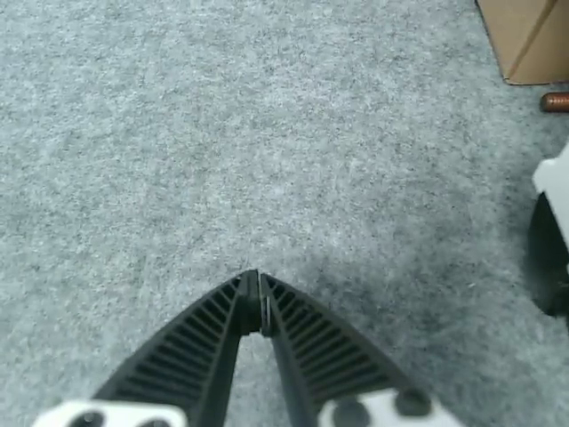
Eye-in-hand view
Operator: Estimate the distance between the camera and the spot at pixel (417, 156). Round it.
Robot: Roughly 20 centimeters.
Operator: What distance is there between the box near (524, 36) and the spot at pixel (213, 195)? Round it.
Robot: I get 17 centimeters.
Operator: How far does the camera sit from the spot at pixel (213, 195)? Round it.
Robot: I'd estimate 19 centimeters.
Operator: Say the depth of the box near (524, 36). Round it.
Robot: It's roughly 19 centimeters from the lens.
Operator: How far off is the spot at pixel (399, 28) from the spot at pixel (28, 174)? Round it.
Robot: Looks like 22 centimeters.
